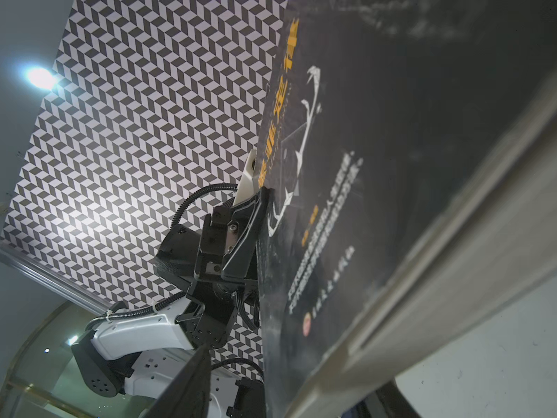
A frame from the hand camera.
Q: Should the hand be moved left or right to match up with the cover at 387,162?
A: Right, I think.
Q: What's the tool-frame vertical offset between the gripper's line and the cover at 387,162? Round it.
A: Nudge it 0.08 m up.
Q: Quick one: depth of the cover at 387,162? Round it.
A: 0.04 m or so.
